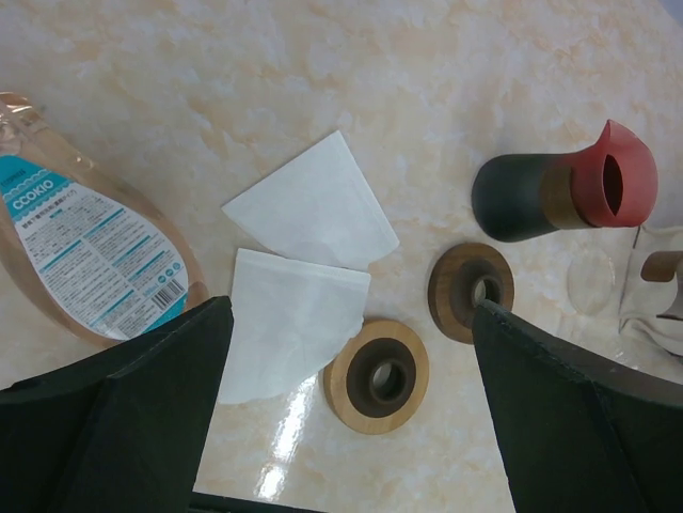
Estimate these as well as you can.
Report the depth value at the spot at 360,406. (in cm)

35.1

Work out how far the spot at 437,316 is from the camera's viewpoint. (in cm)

39.2

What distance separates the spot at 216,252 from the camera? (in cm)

31.5

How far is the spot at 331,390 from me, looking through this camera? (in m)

0.343

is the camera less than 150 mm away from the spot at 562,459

yes

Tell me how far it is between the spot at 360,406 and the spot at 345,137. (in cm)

23.0

